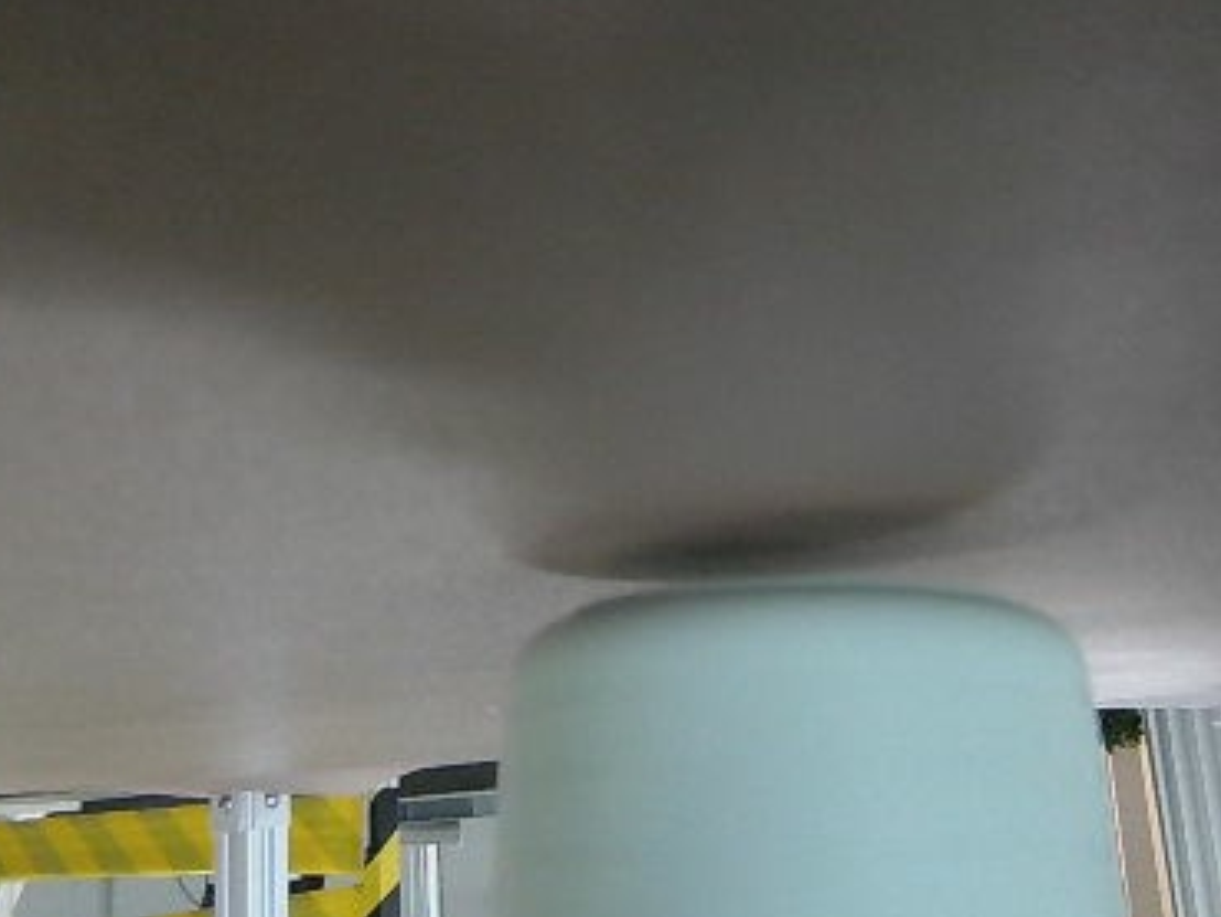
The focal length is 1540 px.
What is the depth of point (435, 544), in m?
0.134
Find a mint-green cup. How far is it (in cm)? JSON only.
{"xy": [799, 882], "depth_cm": 10.8}
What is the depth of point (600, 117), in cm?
5.2
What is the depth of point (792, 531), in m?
0.141
